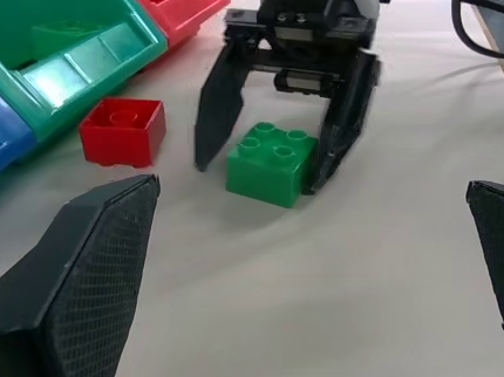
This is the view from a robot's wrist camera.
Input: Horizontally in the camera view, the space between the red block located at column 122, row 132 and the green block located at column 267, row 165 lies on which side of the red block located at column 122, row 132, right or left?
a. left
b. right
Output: b
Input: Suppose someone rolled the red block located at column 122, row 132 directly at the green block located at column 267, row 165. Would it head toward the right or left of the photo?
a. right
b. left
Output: a
